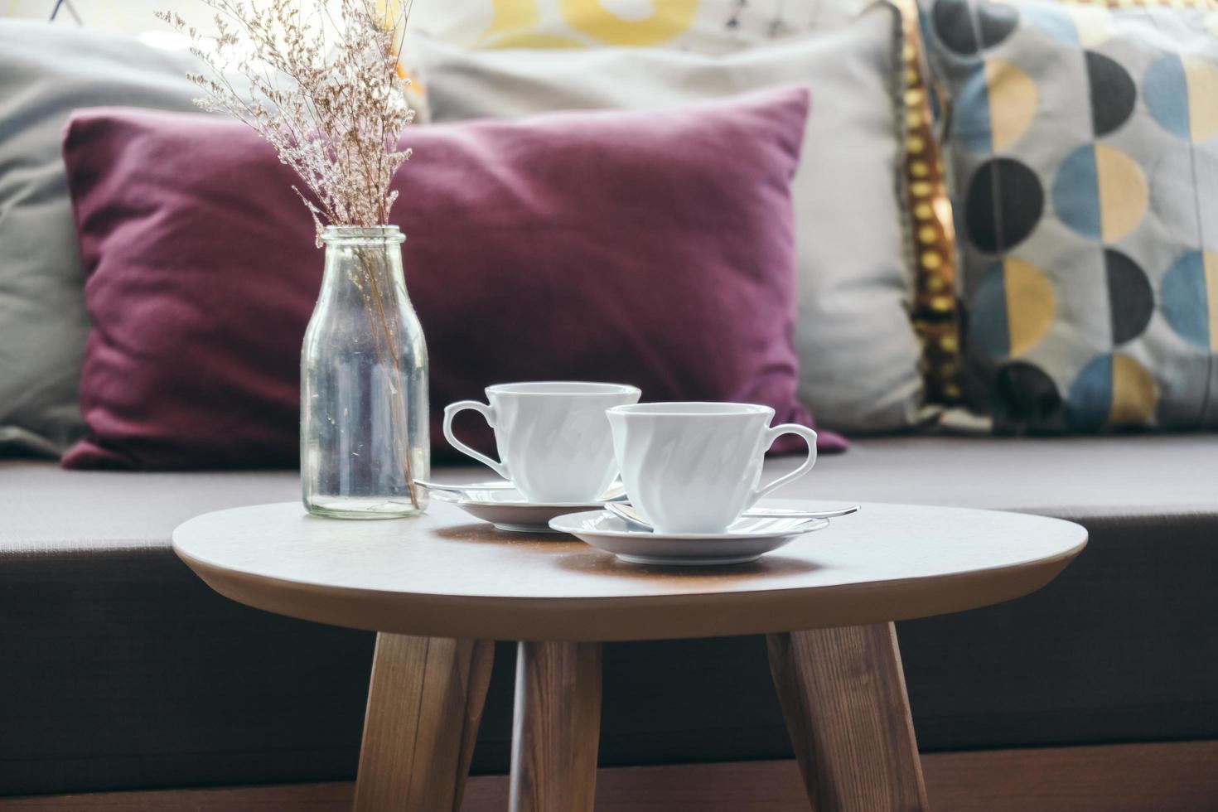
Measured from the camera, the white table top near x=604, y=588 is 92.0 cm away.
distance from the sofa cushion near x=471, y=270 to the glass bottle vase near x=364, y=383 is roughly 41.5 cm
From where the picture was taken, the glass bottle vase near x=364, y=383 is about 114.8 cm away.
The distance from the camera to the cup handle near x=798, y=470 comes out to 102.8 cm.
From the white table top near x=604, y=588 to the white saucer near x=683, y=544 it is 6.1 cm.
